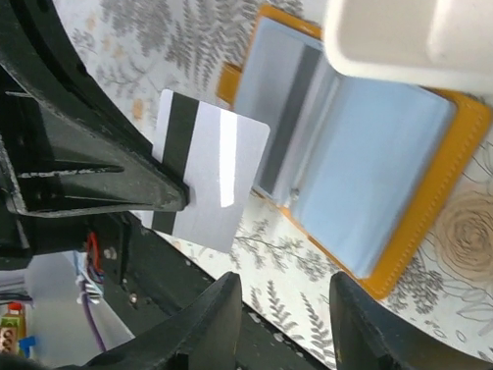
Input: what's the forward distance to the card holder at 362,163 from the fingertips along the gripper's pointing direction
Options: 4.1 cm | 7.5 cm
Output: 7.5 cm
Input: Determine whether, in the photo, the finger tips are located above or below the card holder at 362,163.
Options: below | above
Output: below
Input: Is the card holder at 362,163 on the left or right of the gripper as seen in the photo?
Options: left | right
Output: right
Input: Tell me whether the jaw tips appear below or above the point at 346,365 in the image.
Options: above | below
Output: above
